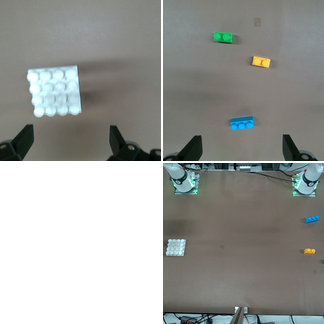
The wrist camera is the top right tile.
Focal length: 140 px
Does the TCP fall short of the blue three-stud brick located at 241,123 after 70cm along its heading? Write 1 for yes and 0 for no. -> 0
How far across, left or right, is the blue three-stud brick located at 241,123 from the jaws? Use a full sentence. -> In the left-right direction, the blue three-stud brick located at 241,123 is displaced from the claw by 3.3cm left.
